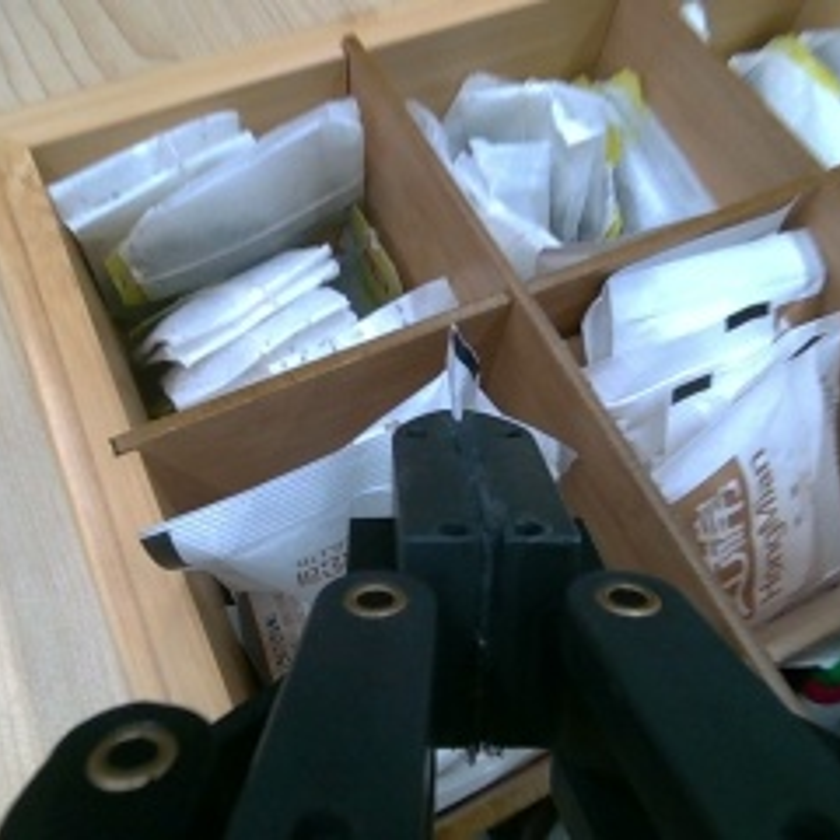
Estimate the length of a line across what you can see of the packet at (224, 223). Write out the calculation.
Real size ≈ 5.6 cm
Edges: (135, 279), (362, 139)
Size in the image = √((362 − 135)² + (279 − 139)²) = 267 px
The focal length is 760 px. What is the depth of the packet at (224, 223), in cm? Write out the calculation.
Distance from the camera = focal length × real size ÷ size in the image = 760 × 5.6 ÷ 267 = 15.9 cm
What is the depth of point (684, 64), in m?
0.171
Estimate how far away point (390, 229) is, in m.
0.170
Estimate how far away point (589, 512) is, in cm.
13.0
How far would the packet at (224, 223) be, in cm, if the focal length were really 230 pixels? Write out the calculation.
Distance from the camera = focal length × real size ÷ size in the image = 230 × 5.6 ÷ 267 = 4.8 cm
